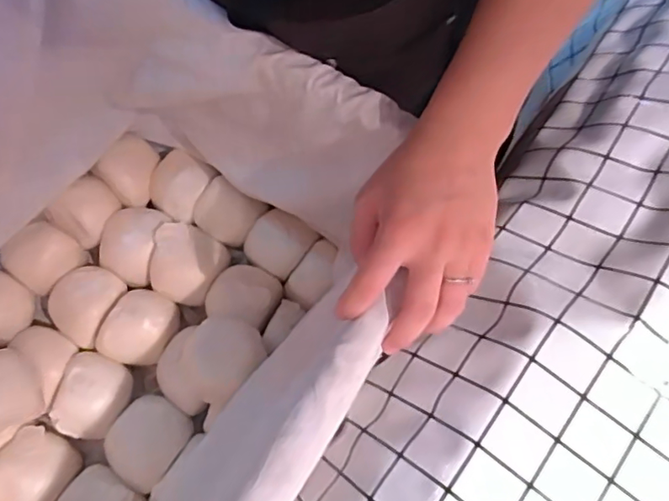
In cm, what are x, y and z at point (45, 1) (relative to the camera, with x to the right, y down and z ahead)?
(-24.7, -21.3, 44.9)

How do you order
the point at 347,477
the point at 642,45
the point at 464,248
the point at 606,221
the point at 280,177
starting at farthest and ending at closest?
the point at 642,45, the point at 280,177, the point at 606,221, the point at 347,477, the point at 464,248

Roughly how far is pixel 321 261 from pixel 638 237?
0.300m

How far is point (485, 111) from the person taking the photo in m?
0.351

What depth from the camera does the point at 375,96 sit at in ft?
1.395

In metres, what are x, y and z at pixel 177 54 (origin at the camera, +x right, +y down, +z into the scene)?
(-0.139, -0.173, 0.474)

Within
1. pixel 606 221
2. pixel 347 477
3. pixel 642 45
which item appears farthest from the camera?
pixel 642 45

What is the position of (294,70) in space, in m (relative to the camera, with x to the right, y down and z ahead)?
(-0.032, -0.140, 0.424)

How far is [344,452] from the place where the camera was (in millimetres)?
433

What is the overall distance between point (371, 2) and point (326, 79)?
6.7 cm

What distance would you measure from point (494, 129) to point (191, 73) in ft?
0.884

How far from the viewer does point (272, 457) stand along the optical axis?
13.19 inches

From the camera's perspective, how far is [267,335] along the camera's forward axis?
574 millimetres

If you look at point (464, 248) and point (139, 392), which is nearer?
point (464, 248)

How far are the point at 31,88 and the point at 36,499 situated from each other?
39.9cm

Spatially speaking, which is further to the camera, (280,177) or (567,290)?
(280,177)

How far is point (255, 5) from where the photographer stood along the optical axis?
399 mm

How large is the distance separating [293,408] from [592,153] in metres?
0.374

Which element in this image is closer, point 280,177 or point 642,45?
point 280,177

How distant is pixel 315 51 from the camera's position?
1.384ft

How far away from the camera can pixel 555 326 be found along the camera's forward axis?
425 mm

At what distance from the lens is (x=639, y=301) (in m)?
0.435

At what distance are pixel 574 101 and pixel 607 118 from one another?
5.5 cm
